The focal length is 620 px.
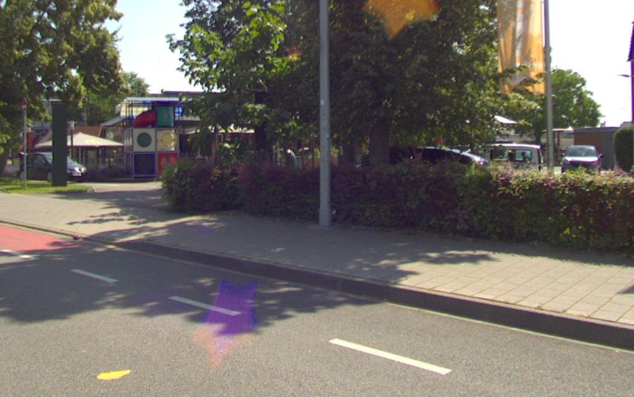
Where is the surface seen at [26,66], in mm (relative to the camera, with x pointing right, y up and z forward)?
(-11131, 4834, 22166)

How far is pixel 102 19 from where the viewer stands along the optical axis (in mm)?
23333

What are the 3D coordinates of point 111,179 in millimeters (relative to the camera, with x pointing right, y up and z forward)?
(-10422, 899, 30290)

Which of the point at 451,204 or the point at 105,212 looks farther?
the point at 105,212

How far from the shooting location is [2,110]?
70.9 feet

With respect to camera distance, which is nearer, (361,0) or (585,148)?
(361,0)

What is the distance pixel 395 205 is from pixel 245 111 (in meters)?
4.96

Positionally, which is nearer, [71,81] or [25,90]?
[25,90]

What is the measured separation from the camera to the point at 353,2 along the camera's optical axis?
1078cm

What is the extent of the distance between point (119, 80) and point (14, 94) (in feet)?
12.8

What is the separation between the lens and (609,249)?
816cm

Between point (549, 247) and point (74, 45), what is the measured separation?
20.2 meters

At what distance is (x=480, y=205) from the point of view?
29.6 ft

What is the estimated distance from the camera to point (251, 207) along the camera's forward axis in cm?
1168

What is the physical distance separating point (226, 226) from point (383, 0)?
4661mm

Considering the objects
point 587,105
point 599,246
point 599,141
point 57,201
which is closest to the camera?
point 599,246

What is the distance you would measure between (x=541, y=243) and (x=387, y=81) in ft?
13.2

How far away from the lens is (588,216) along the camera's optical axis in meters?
8.21

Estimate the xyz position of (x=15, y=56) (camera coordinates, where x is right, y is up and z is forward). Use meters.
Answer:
(-10.05, 4.56, 19.23)

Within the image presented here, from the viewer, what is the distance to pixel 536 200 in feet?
28.2

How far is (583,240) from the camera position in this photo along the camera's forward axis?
8270 millimetres

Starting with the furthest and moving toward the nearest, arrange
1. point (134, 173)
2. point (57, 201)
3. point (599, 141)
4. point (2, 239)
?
1. point (599, 141)
2. point (134, 173)
3. point (57, 201)
4. point (2, 239)

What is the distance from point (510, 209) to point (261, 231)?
3697 mm
